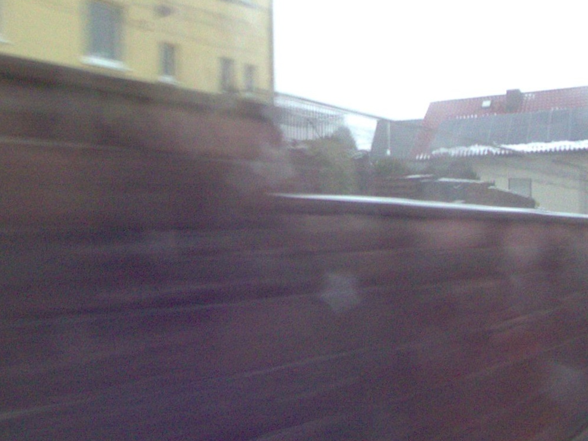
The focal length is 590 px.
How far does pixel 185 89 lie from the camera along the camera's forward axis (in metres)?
1.89

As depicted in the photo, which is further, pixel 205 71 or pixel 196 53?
pixel 196 53

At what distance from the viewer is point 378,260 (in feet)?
8.66

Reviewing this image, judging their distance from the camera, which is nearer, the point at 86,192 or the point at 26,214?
the point at 26,214

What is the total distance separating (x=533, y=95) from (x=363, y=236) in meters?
38.4

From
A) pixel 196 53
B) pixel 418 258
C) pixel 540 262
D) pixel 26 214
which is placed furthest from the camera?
pixel 540 262

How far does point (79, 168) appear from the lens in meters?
1.75

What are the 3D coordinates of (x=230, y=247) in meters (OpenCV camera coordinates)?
(-0.23, 0.09, 2.05)

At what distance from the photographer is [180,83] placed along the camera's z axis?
226 cm

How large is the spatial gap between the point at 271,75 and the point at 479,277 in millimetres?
1557

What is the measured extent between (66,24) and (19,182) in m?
0.65

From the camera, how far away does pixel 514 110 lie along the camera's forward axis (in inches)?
1427

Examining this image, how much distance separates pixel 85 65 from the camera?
1.89 m

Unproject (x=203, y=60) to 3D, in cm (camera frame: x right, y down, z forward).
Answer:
(-34, -57, 217)

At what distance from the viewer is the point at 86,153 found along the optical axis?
5.57 feet

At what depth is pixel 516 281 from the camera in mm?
3551

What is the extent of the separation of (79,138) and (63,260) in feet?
1.15

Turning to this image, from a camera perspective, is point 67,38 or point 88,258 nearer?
point 88,258

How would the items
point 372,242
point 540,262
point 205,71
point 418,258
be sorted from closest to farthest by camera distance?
point 205,71
point 372,242
point 418,258
point 540,262

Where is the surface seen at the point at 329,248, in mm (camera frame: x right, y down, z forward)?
(144, 109, 2419)

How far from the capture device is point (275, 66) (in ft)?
8.66

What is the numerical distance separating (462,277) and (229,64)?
1.65 meters

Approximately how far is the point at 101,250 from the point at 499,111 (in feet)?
126
